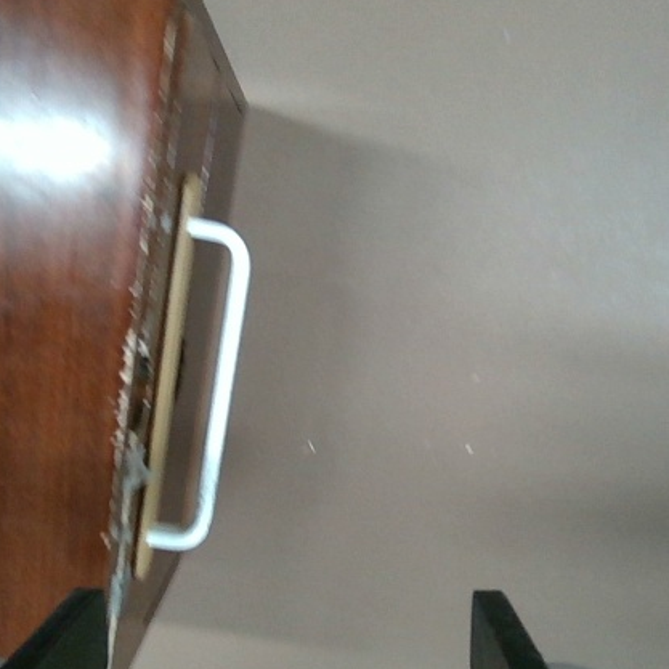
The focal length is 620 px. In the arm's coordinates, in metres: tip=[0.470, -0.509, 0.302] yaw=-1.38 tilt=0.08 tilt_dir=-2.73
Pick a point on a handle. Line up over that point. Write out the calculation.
Handle: at (164, 536)
Going straight down, the gripper lands at: (307, 403)
Gap right in the image ≈ -0.071 m
Gap up in the image ≈ -0.036 m
Image right, in the arm's axes = (cos(yaw), sin(yaw)) = (cos(-1.38), sin(-1.38)) = (0.190, -0.982)
Image up, in the arm's axes = (-sin(yaw), cos(yaw)) = (0.982, 0.190)
Move = gap right * image right + gap up * image up = -0.071 * (0.190, -0.982) + (-0.036) * (0.982, 0.190) = (-0.049, 0.063) m
Target = tip + move = (0.470, -0.509) + (-0.049, 0.063) = (0.421, -0.446) m
Length of the move = sqrt((-0.049)^2 + 0.063^2) = 0.080 m
Lined up before moving (within 0.02 m)? 0.080 >= 0.02, so no
